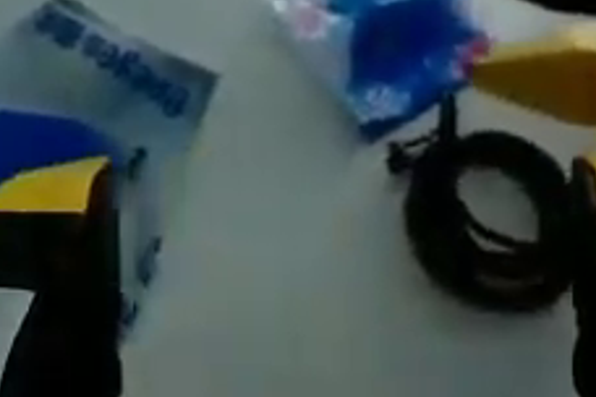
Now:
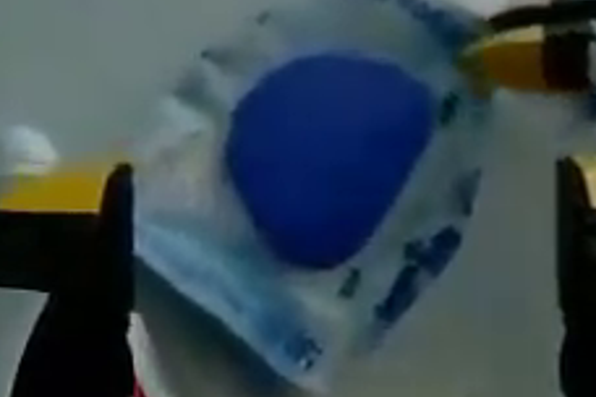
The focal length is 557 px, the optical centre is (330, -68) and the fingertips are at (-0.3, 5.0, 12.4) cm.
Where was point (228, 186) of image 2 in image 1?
out of view
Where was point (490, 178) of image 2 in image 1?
[180, 238]
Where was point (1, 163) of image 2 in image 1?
out of view
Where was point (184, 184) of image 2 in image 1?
out of view
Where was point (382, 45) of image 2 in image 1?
[61, 98]
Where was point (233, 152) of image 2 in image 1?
out of view
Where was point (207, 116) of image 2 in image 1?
out of view
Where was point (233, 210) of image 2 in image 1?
out of view
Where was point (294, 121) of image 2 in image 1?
out of view
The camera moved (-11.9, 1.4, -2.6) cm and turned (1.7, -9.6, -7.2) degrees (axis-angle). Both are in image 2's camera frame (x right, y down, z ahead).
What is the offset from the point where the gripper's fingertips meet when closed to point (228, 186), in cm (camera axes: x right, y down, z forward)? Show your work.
Match in image 1: out of view, so can't triangulate
Depth ≈ 19.2 cm
Right of the camera ≈ -3.8 cm
Down from the camera ≈ 9.6 cm
From the fingertips = (right, down, depth) - fingertips = (-3.8, 9.6, 19.2) - (-0.3, 5.0, 12.4) = (-3.5, 4.6, 6.8) cm
If I closed now, would that point be between the fingertips? no
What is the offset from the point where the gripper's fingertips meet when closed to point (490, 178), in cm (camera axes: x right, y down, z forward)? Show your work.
Match in image 1: (180, 238)
Lens distortion: too large to triangulate
Depth ≈ 24.3 cm
Right of the camera ≈ 7.7 cm
Down from the camera ≈ 12.0 cm
From the fingertips = (right, down, depth) - fingertips = (7.7, 12.0, 24.3) - (-0.3, 5.0, 12.4) = (8.0, 7.0, 11.9) cm
If I closed now, would that point be between the fingertips? no
